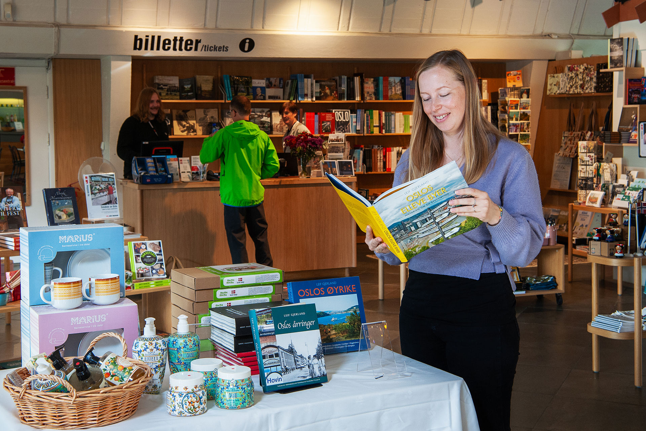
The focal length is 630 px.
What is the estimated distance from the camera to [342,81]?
8805mm

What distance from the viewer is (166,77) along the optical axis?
7.91 m

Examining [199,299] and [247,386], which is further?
[199,299]

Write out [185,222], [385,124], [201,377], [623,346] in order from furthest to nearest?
[385,124]
[185,222]
[623,346]
[201,377]

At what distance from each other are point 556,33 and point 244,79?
15.1ft

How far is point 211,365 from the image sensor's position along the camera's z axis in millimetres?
1573

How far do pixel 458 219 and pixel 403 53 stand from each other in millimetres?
7267

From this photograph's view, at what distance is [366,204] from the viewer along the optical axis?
1655mm

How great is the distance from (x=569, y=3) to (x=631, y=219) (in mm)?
5888

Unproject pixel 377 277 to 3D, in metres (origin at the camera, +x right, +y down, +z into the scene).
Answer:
(0.61, 0.69, 7.11)

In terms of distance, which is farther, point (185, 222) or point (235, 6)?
point (235, 6)

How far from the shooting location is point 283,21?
796cm

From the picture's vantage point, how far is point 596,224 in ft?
26.8

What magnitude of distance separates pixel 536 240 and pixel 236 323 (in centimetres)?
86

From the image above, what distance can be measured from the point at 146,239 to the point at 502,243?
3.30 metres

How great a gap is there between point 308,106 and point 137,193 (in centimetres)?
372

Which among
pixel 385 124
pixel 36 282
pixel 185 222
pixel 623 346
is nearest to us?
pixel 36 282

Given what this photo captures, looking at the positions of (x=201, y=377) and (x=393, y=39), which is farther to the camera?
(x=393, y=39)

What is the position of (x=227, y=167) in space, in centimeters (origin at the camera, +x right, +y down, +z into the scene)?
(-87, -44, 582)

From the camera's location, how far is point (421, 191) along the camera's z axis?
65.2 inches

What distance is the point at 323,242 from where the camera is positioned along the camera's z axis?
6758 millimetres

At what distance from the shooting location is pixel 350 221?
6.79m

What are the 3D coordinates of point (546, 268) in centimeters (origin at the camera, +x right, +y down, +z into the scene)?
(215, 51, 611)
